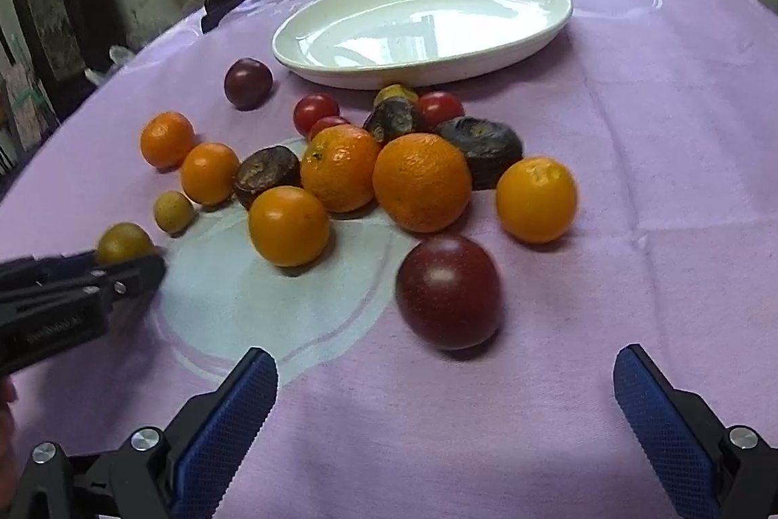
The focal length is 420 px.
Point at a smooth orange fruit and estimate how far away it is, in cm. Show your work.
Pixel: (420, 175)
Endpoints: (391, 141), (454, 220)
Apparent size = sqrt((454 - 391)**2 + (220 - 141)**2) = 101 px
Actual size ~ 4.4 cm
Distance = focal length * actual size / apparent size = 420 * 4.4 / 101 = 18.3 cm
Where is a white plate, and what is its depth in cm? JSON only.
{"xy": [446, 24], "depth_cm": 34.7}
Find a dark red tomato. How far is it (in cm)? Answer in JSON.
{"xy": [314, 107], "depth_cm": 24.1}
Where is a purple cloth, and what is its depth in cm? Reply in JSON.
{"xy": [412, 498], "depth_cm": 11.6}
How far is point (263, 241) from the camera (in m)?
0.173
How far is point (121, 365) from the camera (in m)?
0.158
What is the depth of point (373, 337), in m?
0.160
